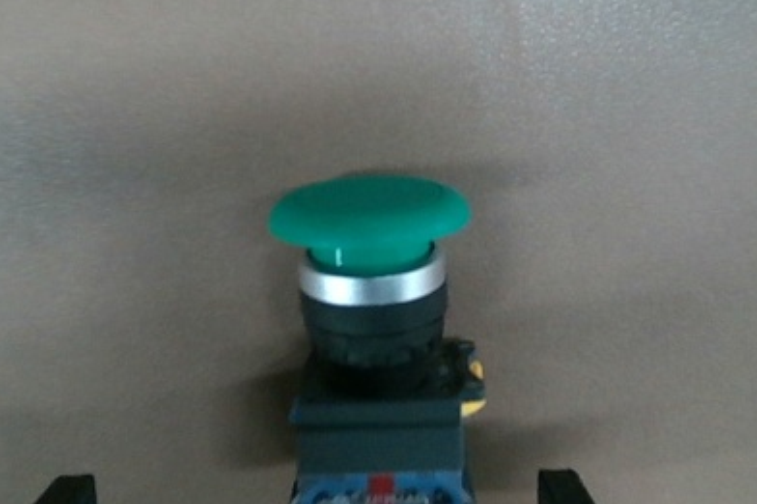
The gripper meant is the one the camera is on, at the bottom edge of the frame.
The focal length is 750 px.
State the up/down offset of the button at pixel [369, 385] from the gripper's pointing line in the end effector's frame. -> 28 mm up.
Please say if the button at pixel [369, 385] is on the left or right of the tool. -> Right.
